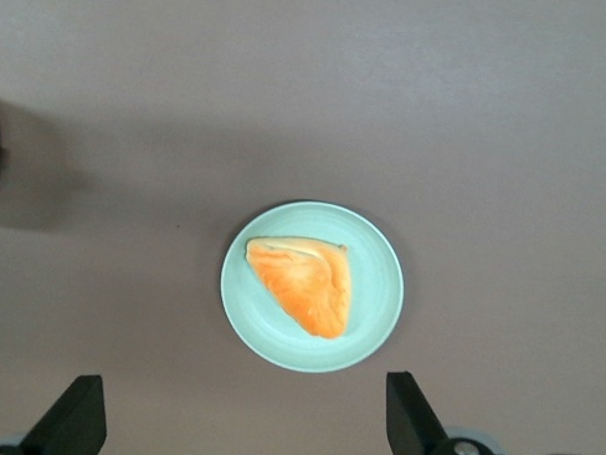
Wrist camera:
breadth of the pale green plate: 0.201 m
